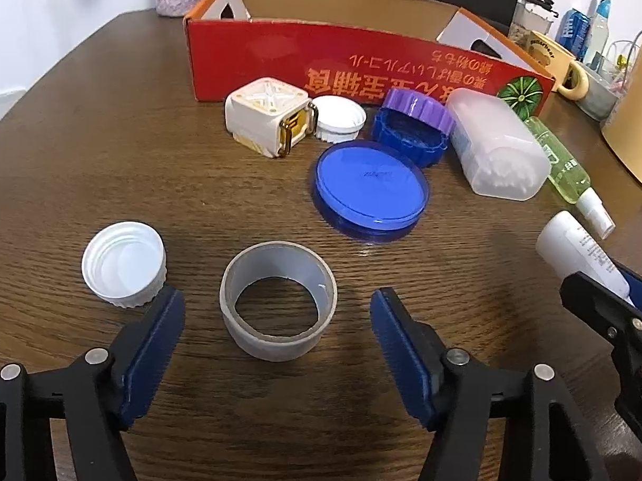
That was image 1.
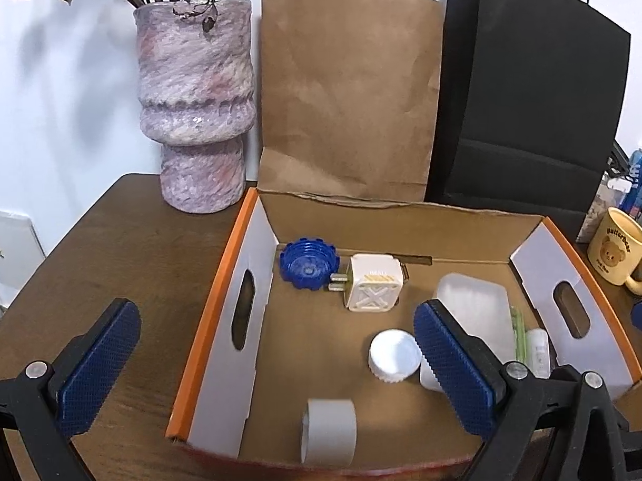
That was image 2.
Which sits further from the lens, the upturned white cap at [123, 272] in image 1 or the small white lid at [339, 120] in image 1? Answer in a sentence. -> It would be the small white lid.
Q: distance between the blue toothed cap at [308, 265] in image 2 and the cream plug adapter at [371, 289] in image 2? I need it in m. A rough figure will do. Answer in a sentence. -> That's roughly 0.06 metres.
